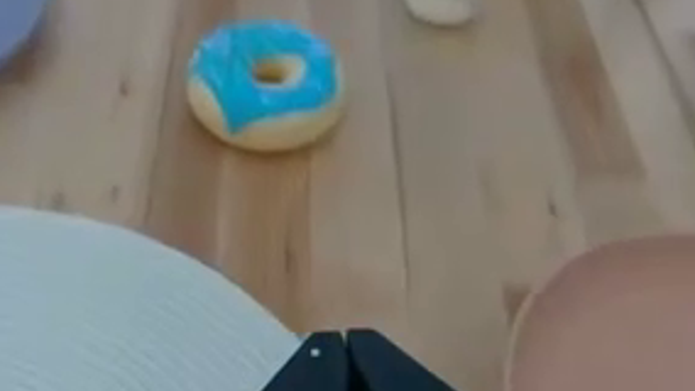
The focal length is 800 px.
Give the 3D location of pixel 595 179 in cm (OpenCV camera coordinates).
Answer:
(12.8, -0.8, 42.5)

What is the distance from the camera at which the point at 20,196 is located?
364mm

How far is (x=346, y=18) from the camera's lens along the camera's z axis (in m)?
0.49

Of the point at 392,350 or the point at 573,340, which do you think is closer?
the point at 392,350

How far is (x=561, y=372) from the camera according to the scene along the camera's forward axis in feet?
1.07

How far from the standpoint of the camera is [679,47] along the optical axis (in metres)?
0.52

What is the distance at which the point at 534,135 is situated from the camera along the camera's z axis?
442 mm

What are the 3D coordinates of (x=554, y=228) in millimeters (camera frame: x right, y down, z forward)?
(100, 17, 397)

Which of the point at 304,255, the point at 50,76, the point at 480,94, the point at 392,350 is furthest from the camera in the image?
the point at 480,94

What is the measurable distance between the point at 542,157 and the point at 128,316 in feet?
0.76

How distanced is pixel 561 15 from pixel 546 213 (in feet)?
0.59

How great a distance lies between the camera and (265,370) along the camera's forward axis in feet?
1.04

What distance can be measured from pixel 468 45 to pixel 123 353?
0.29m

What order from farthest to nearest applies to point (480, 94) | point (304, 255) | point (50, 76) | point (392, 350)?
1. point (480, 94)
2. point (50, 76)
3. point (304, 255)
4. point (392, 350)

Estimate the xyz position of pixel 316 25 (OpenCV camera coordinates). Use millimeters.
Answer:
(-19, -103, 486)

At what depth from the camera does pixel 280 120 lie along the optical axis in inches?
15.35

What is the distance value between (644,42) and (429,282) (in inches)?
9.92

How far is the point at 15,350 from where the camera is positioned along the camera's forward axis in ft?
1.00

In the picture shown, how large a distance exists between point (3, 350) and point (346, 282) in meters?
0.15

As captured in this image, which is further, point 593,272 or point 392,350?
point 593,272

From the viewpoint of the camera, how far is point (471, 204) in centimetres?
40.0

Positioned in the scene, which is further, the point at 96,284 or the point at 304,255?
the point at 304,255

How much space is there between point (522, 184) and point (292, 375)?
34.2 cm
